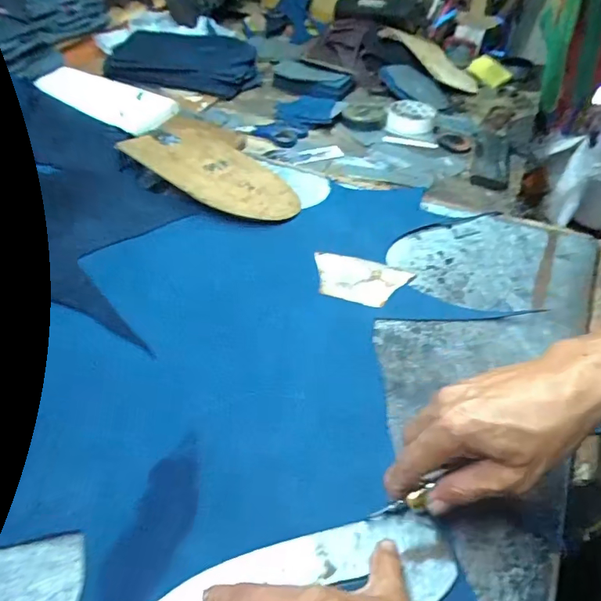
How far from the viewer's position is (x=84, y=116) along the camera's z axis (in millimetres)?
635

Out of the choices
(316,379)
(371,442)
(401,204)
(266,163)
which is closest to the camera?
(371,442)

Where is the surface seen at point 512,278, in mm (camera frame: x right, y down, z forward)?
(235, -25, 493)

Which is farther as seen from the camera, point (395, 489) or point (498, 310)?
point (498, 310)

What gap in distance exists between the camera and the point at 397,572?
0.905 ft

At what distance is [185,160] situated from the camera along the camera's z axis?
614mm

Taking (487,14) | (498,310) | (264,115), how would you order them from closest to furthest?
(498,310)
(264,115)
(487,14)

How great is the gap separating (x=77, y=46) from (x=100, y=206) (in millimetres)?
543

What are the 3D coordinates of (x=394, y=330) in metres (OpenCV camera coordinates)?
(0.095, 0.031, 0.452)

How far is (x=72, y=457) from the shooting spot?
349mm

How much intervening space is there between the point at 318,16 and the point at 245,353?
3.578ft

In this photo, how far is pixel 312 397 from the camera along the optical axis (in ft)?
1.302

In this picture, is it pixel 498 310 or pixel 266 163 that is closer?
pixel 498 310

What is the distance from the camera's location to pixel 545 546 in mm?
314

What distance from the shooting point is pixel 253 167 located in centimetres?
63.9

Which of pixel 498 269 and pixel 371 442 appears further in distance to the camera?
pixel 498 269

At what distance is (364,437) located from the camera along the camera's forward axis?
0.372 meters

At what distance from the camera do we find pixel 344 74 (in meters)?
0.925

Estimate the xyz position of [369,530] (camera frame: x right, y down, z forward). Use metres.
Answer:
(0.050, 0.167, 0.324)

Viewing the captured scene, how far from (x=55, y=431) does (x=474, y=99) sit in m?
0.949

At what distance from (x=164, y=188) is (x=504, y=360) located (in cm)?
47.3

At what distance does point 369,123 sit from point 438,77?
28.0 cm

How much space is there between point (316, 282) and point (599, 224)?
1979 mm
